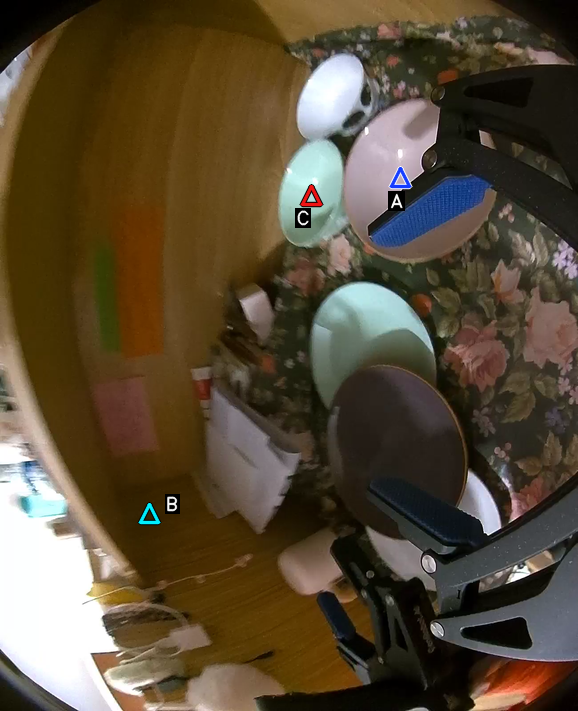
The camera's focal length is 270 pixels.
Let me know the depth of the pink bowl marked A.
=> 218 mm
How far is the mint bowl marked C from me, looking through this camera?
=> 340 mm
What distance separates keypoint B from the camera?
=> 383 mm
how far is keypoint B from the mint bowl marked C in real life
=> 579 mm
